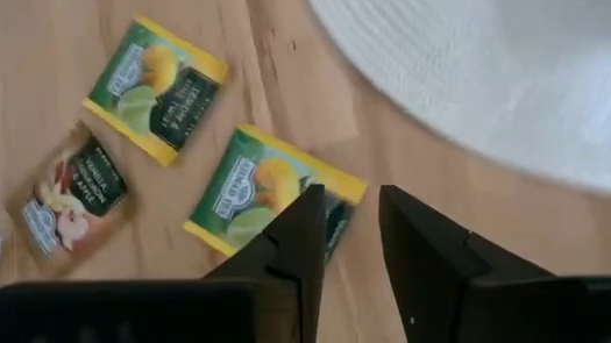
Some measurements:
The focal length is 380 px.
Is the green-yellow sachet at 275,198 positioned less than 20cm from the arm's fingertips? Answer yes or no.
Yes.
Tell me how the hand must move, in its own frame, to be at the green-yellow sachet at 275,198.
Left 3.5cm, down 4.1cm, forward 7.3cm.
